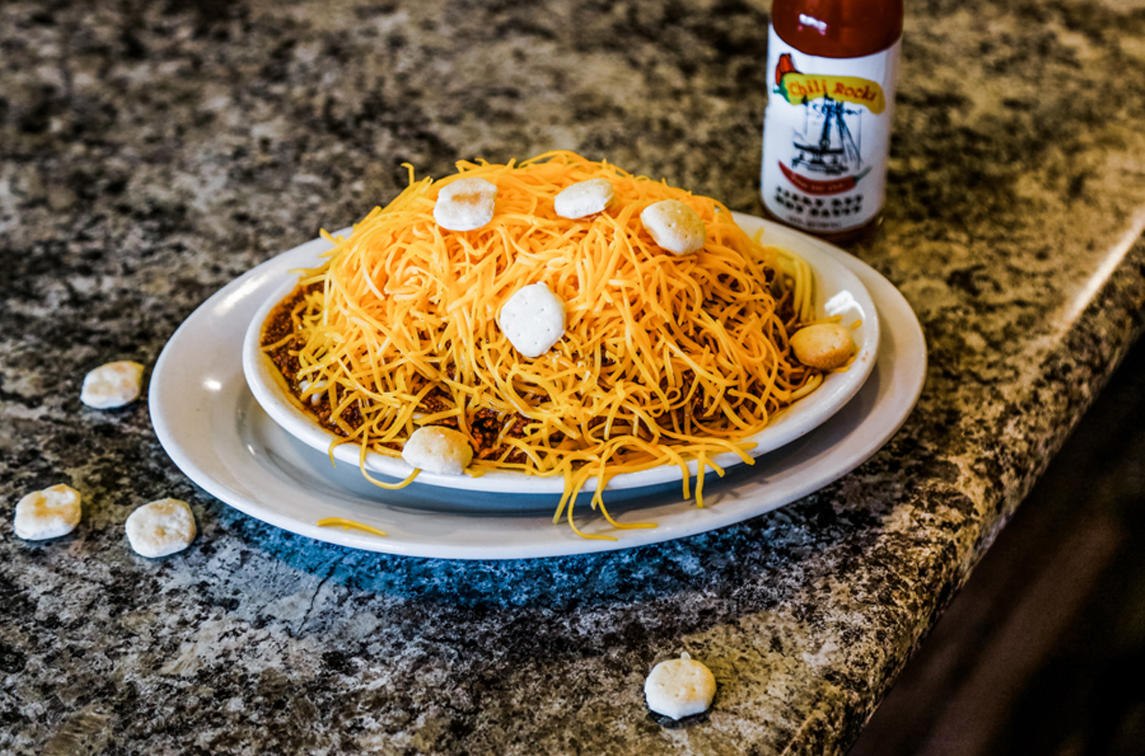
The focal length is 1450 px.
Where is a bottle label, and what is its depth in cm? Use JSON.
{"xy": [826, 135], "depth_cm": 57.1}
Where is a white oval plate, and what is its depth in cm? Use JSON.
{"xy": [321, 489], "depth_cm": 48.7}
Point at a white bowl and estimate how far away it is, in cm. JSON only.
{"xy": [628, 484], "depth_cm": 45.1}
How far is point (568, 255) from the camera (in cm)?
47.3
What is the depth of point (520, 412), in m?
0.47
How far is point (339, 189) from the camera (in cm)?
69.0
